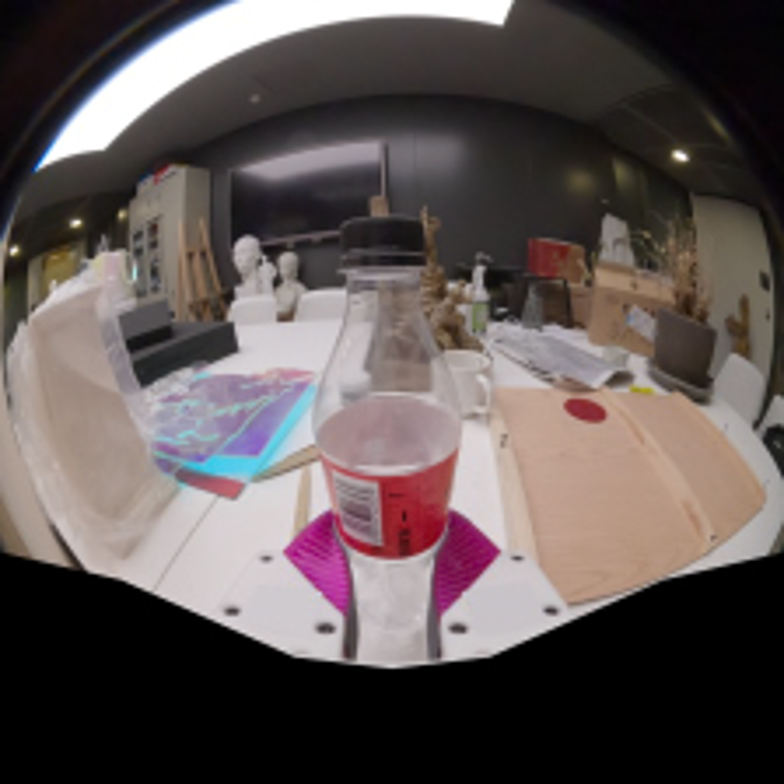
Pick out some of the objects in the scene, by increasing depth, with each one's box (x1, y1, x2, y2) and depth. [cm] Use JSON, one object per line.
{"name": "colorful printed poster", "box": [154, 368, 315, 497], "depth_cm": 40.1}
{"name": "white mug", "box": [444, 350, 490, 416], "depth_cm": 44.1}
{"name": "black box", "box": [119, 301, 172, 354], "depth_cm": 68.6}
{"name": "black box", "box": [130, 322, 238, 385], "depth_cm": 70.9}
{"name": "newspaper", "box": [494, 329, 620, 388], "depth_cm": 74.3}
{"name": "cardboard box", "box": [588, 262, 676, 357], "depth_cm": 76.7}
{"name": "cardboard box", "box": [570, 284, 592, 329], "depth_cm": 179.2}
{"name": "cardboard box", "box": [528, 238, 584, 284], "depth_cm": 186.0}
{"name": "black television", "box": [231, 140, 385, 245], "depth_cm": 211.0}
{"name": "wooden easel", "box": [178, 217, 228, 322], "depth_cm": 220.8}
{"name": "white bust sculpture", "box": [234, 234, 276, 298], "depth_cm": 231.5}
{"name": "white bust sculpture", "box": [276, 252, 308, 315], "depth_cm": 238.2}

